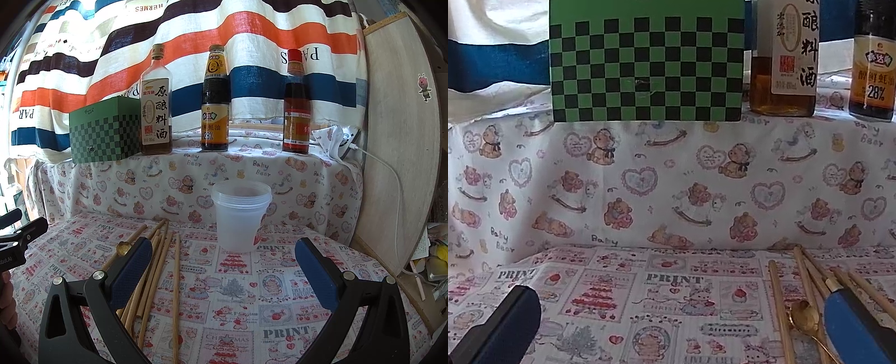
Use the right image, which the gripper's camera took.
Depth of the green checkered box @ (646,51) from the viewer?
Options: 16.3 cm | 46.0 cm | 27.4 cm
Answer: 27.4 cm
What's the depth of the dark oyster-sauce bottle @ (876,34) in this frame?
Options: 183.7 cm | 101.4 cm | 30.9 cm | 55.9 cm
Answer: 30.9 cm
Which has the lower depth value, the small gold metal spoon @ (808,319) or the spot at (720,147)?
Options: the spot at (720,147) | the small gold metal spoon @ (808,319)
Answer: the small gold metal spoon @ (808,319)
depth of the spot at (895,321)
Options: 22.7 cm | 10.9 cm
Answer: 22.7 cm
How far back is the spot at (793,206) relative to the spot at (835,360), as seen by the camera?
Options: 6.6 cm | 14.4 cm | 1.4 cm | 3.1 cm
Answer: 14.4 cm
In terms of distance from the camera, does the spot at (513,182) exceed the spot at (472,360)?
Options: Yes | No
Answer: Yes
